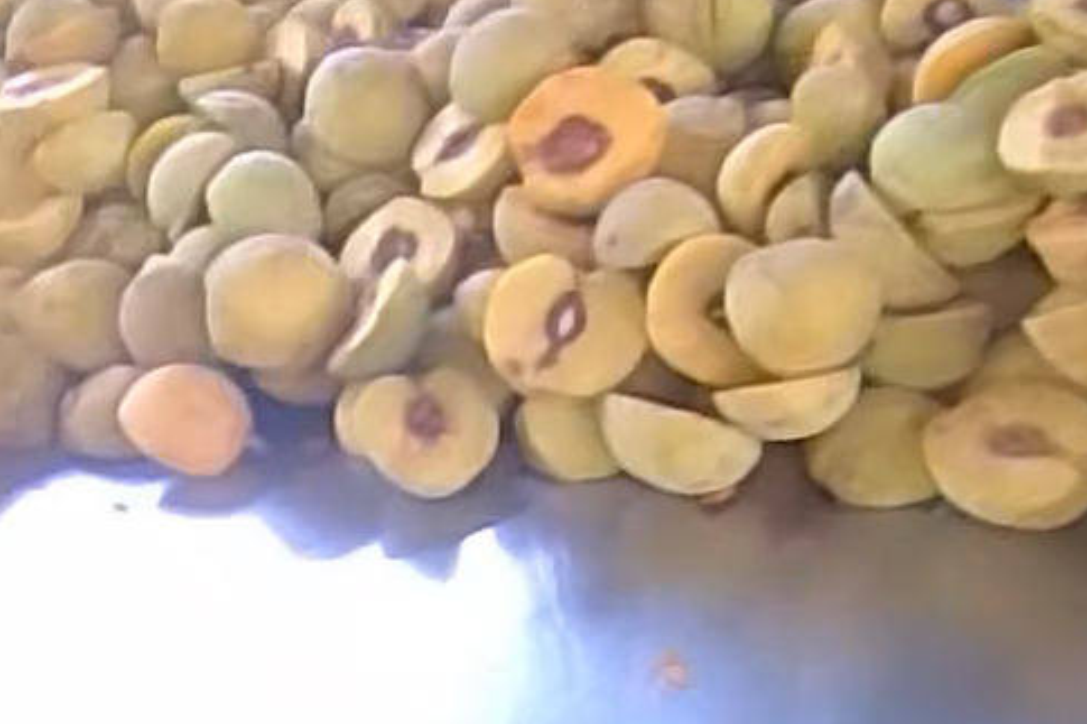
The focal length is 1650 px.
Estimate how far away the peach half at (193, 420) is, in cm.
85.9
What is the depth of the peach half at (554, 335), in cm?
77.2
